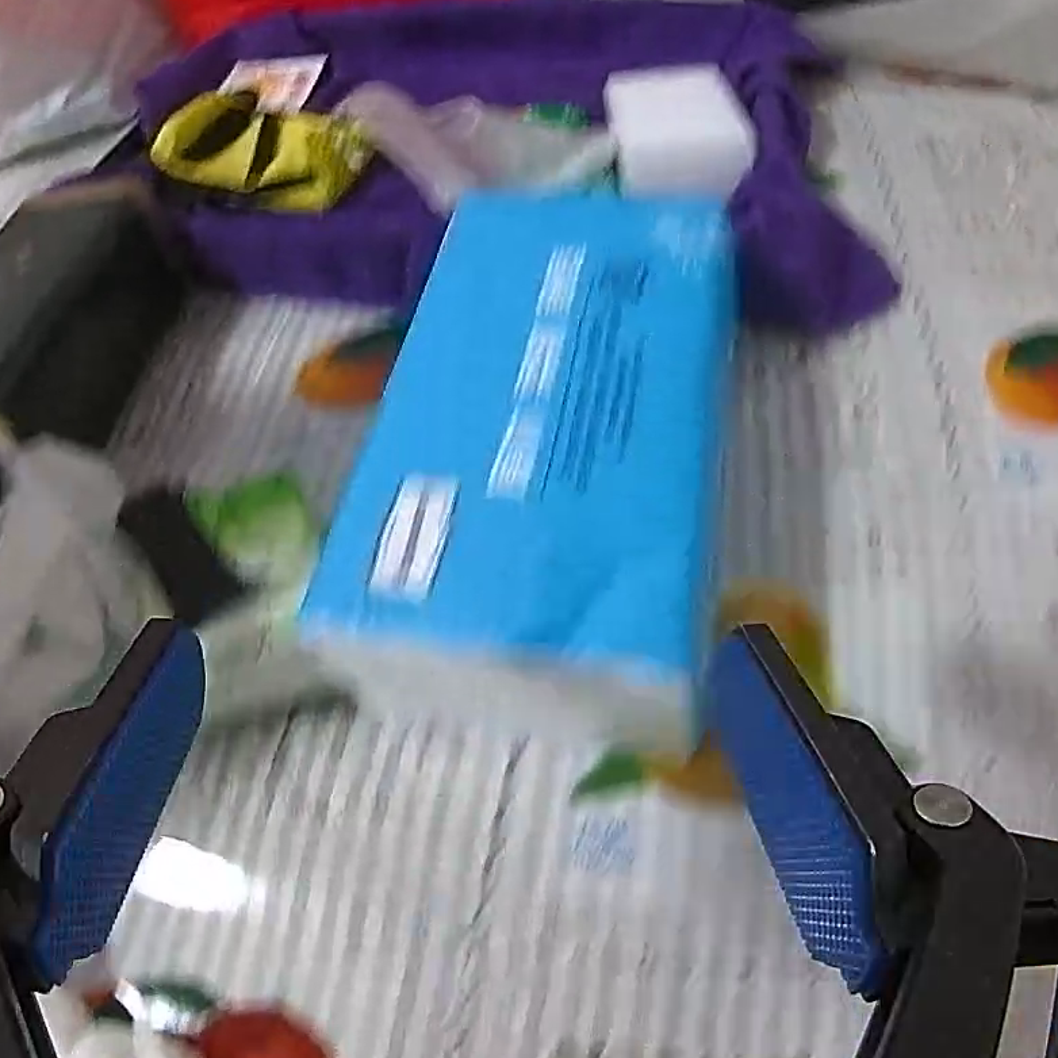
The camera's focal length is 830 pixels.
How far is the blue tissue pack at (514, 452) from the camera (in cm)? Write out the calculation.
True size ≈ 8.7 cm
Endpoints: (366, 434), (720, 477)
Size in pixels = √((720 - 366)² + (477 - 434)²) = 357 px
Depth = focal length · true size / size in pixels = 830 · 8.7 / 357 = 20.2 cm
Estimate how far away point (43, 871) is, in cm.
6.5
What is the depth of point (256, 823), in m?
0.200
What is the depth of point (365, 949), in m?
0.174
